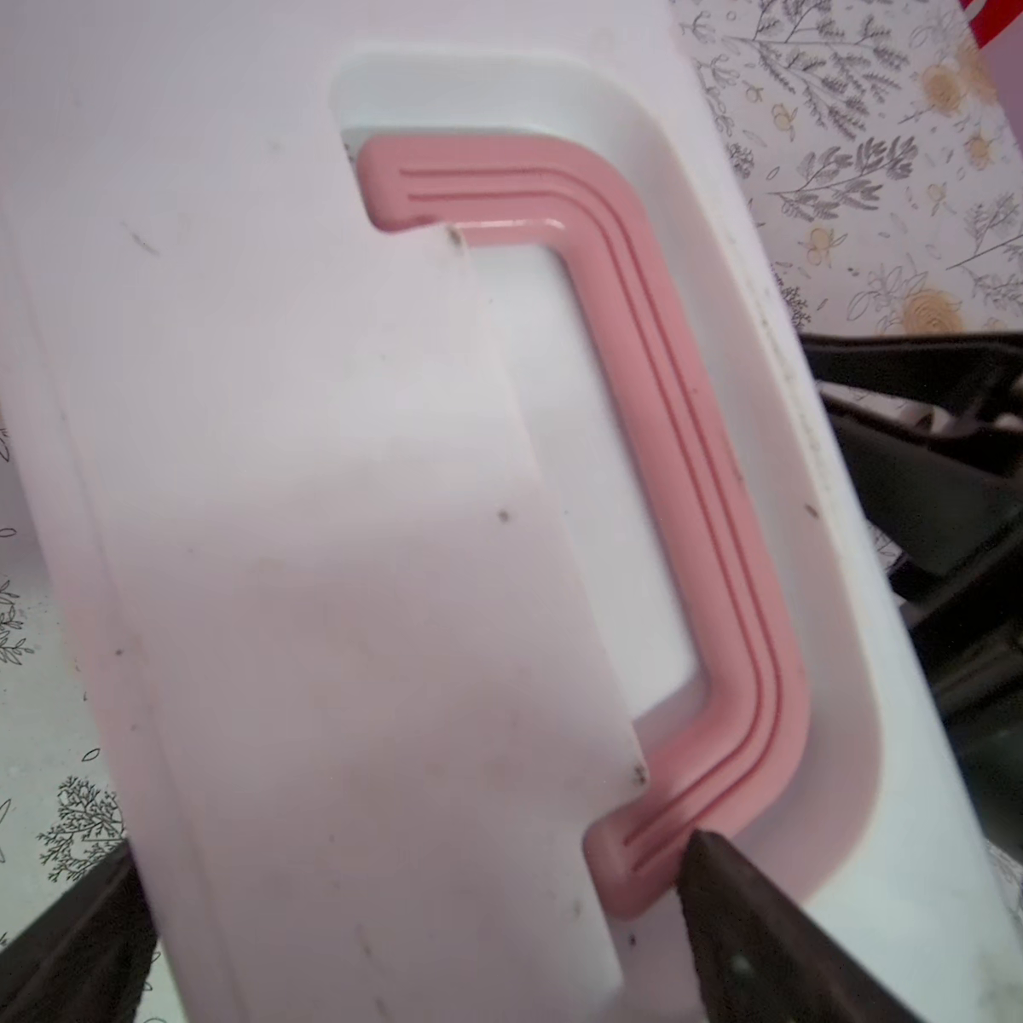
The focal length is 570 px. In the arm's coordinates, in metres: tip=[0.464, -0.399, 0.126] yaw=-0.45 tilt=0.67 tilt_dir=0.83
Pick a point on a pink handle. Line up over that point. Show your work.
Pink handle: pixel (521, 189)
Where the gripper would land: (423, 862)
Error right in the image ≈ 0.014 m
Error up in the image ≈ 0.108 m
Image right, in the arm's axes = (cos(yaw), sin(yaw)) = (cos(-0.45), sin(-0.45)) = (0.900, -0.435)
Image up, in the arm's axes = (-sin(yaw), cos(yaw)) = (0.435, 0.900)
Move = error right × image right + error up × image up = 0.014 × (0.900, -0.435) + 0.108 × (0.435, 0.900) = (0.060, 0.091) m
Goal = tip + move = (0.464, -0.399) + (0.060, 0.091) = (0.524, -0.308) m
Distance to move = √(0.060² + 0.091²) = 0.109 m
Already lined up (within 0.02 m)? 0.109 ≥ 0.02, so no
